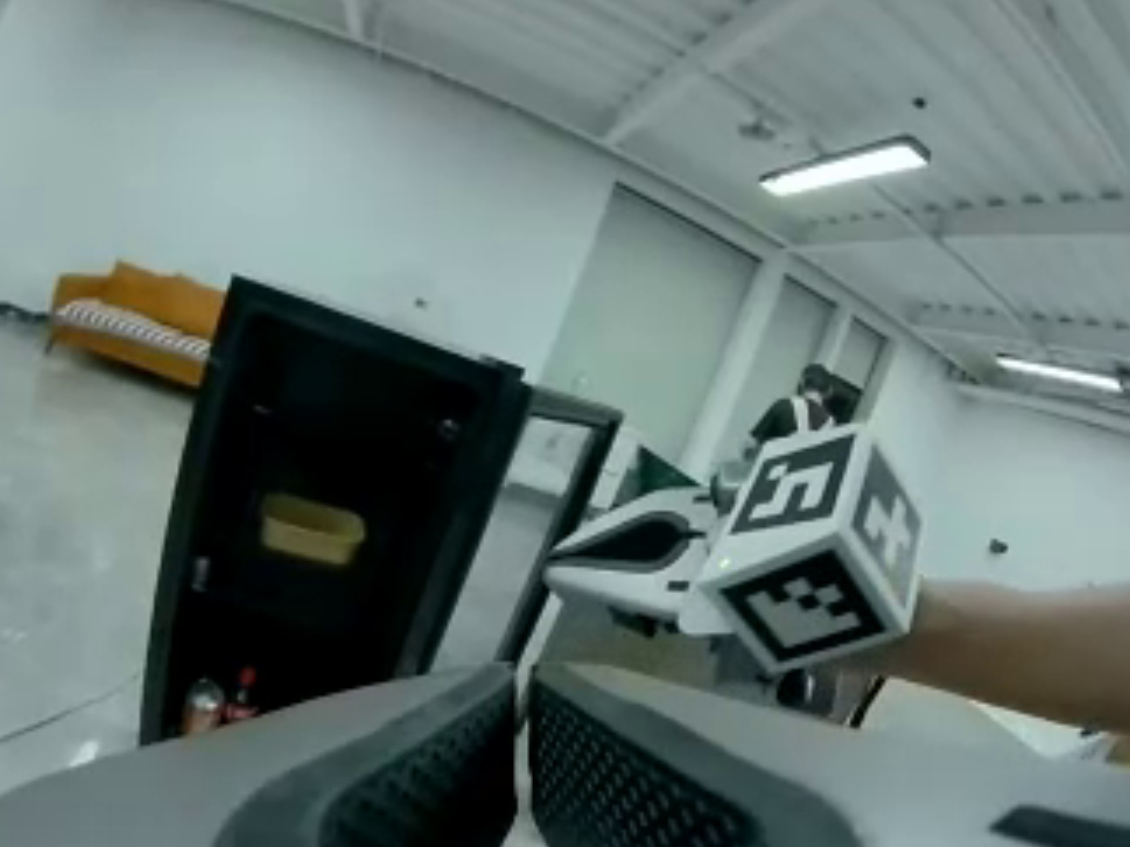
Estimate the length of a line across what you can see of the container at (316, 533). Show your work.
Actual size ≈ 16.7 cm
Edges: (260, 519), (362, 544)
Size in the image = √((362 − 260)² + (544 − 519)²) = 105 px
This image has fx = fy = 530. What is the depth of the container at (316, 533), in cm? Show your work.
Depth = focal length × actual size ÷ size in the image = 530 × 16.7 ÷ 105 = 84.3 cm
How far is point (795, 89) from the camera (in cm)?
254.1
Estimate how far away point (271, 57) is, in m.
3.310
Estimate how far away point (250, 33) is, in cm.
323.3
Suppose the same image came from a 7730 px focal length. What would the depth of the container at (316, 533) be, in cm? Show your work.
Depth = focal length × actual size ÷ size in the image = 7730 × 16.7 ÷ 105 = 1229.4 cm
